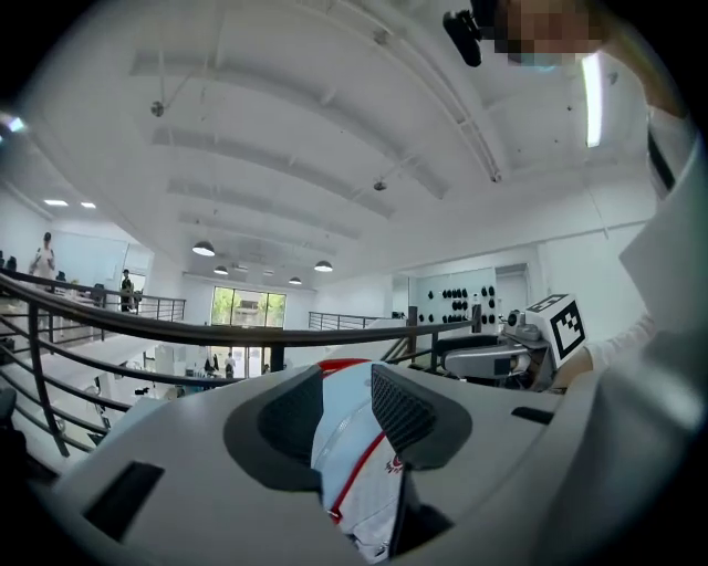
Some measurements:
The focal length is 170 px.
Compute the norm of the vector from the spot at <222, 283> to the ceiling at <333, 133>. -> Estimated: 706 centimetres.
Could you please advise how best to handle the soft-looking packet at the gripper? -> Grip it gently, without crushing it.
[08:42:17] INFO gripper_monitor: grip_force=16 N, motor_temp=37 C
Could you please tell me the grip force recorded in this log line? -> The recorded grip force is 16 N.
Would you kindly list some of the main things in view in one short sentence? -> I can see a gripper with dark pads, a dark metal railing, hanging lamps, a large window, a few people and a cube with a black-and-white marker.
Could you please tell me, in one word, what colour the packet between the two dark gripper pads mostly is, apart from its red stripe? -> White
checking depth order, the spot at <454, 207> or the ceiling at <333, 133> nearer the camera? -> That would be the ceiling at <333, 133>.
